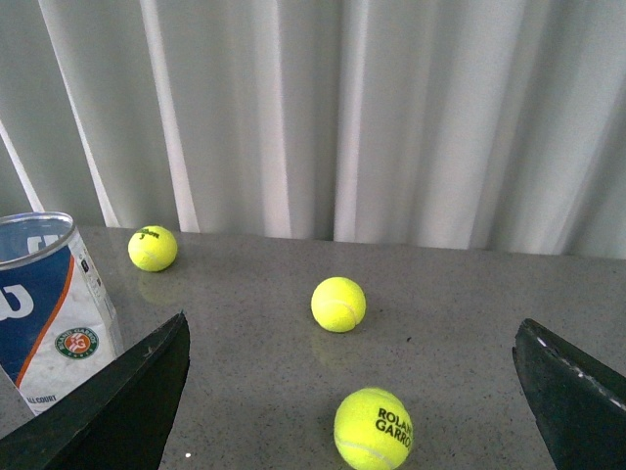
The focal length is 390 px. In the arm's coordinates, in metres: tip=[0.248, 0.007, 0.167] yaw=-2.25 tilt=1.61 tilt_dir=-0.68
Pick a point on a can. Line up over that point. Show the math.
Can: at (48, 307)
Going straight down, the gripper lands: below the picture
Gap right in the picture ≈ -0.189 m
Gap up in the picture ≈ 0.130 m
Picture right, in the arm's axes = (cos(yaw), sin(yaw)) = (cos(-2.25), sin(-2.25)) = (-0.628, -0.778)
Picture up, in the arm's axes = (-sin(yaw), cos(yaw)) = (0.778, -0.628)
Move = gap right × picture right + gap up × picture up = -0.189 × (-0.628, -0.778) + 0.130 × (0.778, -0.628) = (0.220, 0.065) m
Goal = tip + move = (0.248, 0.007) + (0.220, 0.065) = (0.468, 0.072) m
Distance to move = √(0.220² + 0.065²) = 0.229 m
Lined up already (within 0.02 m)? 0.229 ≥ 0.02, so no
